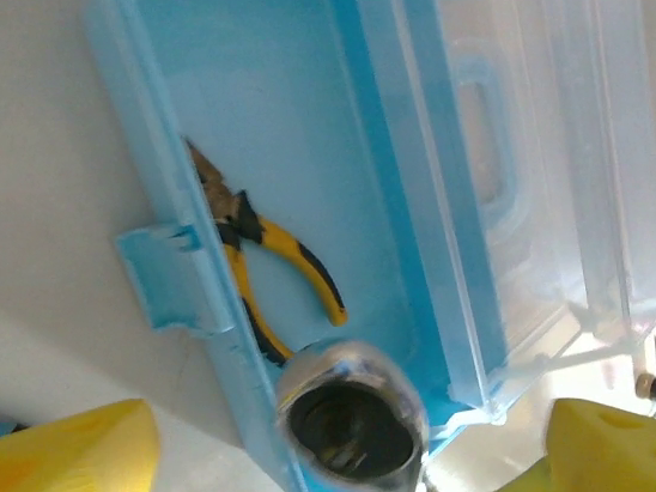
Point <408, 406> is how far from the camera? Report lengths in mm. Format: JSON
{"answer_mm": 103}
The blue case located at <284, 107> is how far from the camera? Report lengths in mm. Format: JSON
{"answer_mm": 262}
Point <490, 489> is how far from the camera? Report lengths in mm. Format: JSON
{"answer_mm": 393}
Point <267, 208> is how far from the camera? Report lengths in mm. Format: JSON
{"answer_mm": 258}
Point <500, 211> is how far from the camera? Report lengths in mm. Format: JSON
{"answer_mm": 385}
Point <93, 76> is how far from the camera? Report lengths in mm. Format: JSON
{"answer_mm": 210}
